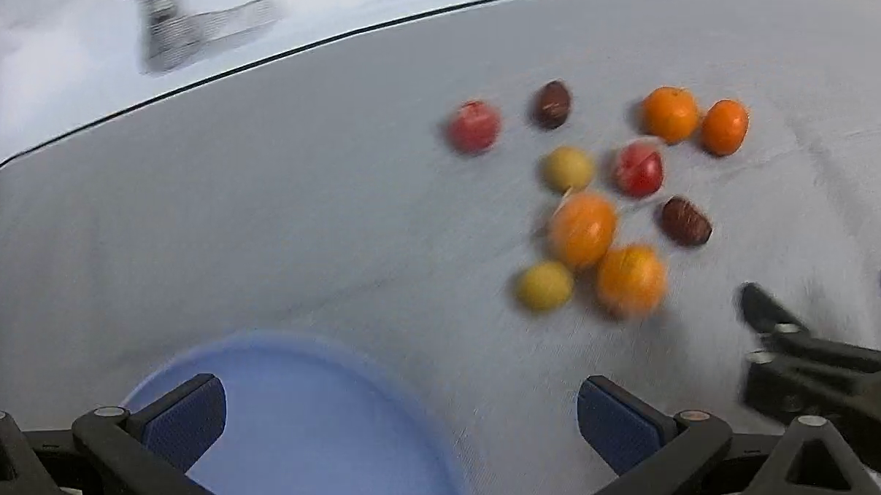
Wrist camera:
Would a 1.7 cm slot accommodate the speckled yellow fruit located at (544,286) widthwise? No
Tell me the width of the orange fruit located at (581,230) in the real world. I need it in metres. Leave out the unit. 0.034
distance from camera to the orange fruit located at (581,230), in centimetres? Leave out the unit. 27.5
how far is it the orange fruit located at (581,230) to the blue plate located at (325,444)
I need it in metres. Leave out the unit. 0.169
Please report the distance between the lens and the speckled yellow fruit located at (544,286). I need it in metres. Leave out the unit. 0.272
